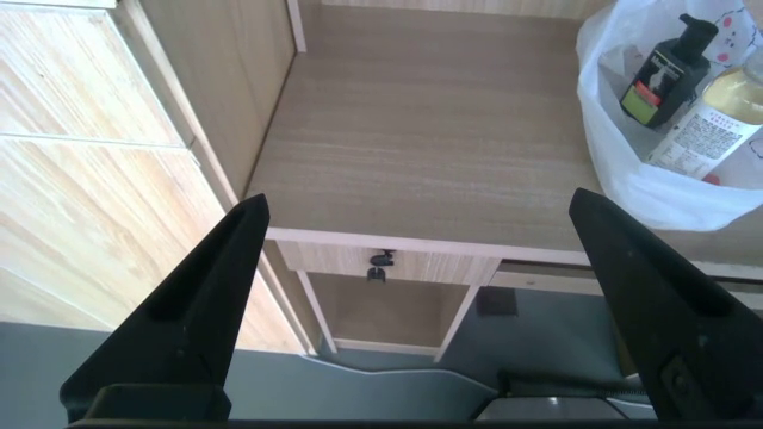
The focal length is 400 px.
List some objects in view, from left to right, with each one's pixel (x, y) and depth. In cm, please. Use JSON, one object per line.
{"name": "wooden cabinet", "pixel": [129, 129], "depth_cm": 34.0}
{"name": "wooden cabinet", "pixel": [458, 134], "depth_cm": 51.8}
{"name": "white plastic bag", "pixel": [614, 42], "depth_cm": 58.4}
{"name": "black pump bottle", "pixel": [672, 70], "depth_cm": 46.4}
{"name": "clear bottle", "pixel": [729, 111], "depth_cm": 37.2}

